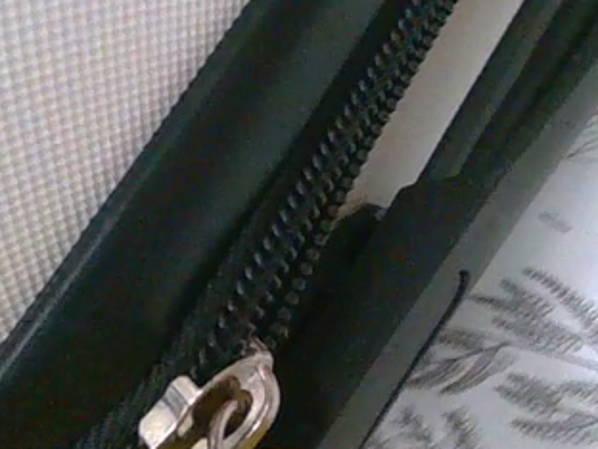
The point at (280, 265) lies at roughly 8.3 cm from the camera.
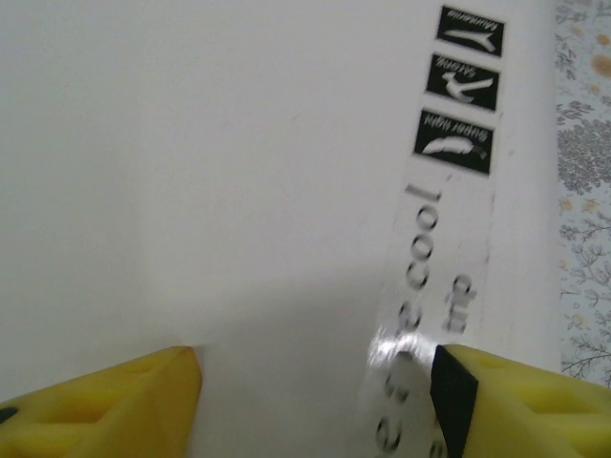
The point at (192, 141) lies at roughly 13.3 cm from the camera.
